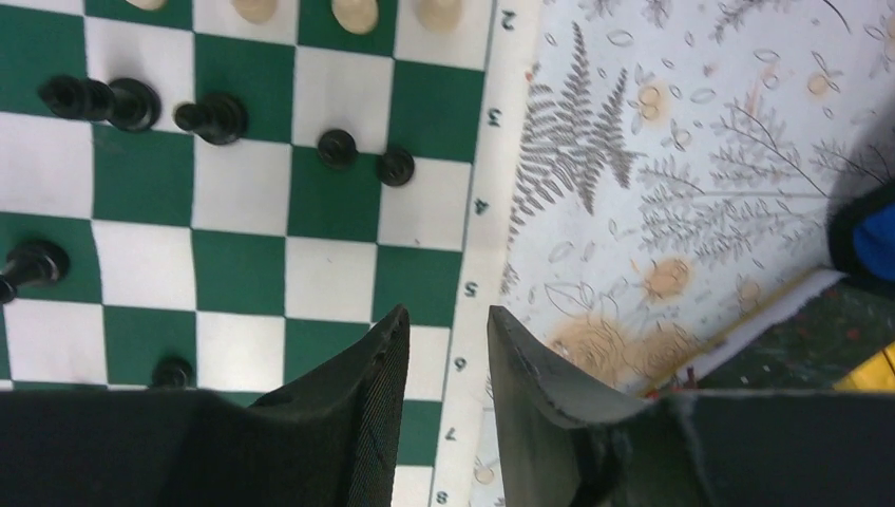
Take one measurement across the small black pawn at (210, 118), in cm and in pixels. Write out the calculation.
Physical size ≈ 1.9 cm
Edge pixels: (201, 138), (224, 93)
Apparent size = √((224 − 201)² + (138 − 93)²) = 51 px
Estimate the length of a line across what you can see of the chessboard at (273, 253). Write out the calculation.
Physical size ≈ 17.8 cm
Edge pixels: (69, 253), (503, 253)
Apparent size = 503 − 69 = 434 px
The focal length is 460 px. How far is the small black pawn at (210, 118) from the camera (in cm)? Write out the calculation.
Depth = focal length × physical size ÷ apparent size = 460 × 1.9 ÷ 51 = 17.1 cm
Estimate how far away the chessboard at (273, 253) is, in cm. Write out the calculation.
Depth = focal length × physical size ÷ apparent size = 460 × 17.8 ÷ 434 = 18.9 cm
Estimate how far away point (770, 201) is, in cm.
21.2
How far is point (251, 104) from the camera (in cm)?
17.6
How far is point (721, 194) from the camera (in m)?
0.21
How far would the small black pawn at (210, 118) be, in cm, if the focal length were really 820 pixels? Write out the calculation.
Depth = focal length × physical size ÷ apparent size = 820 × 1.9 ÷ 51 = 30.5 cm
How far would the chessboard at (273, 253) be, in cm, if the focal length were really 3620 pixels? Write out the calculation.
Depth = focal length × physical size ÷ apparent size = 3620 × 17.8 ÷ 434 = 148.5 cm
